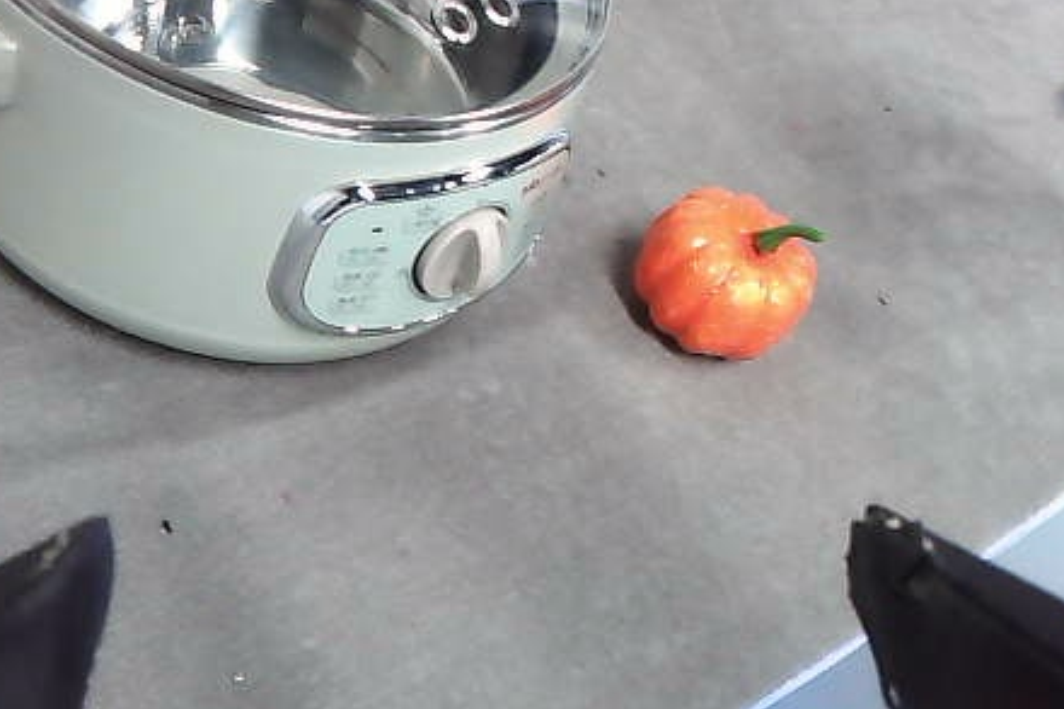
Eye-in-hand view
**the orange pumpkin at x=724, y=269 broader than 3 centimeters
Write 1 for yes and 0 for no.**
1

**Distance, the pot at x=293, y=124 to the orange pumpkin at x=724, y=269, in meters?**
0.230 meters.

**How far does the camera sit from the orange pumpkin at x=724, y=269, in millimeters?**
482 millimeters.

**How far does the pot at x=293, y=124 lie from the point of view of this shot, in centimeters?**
32.2 centimeters.

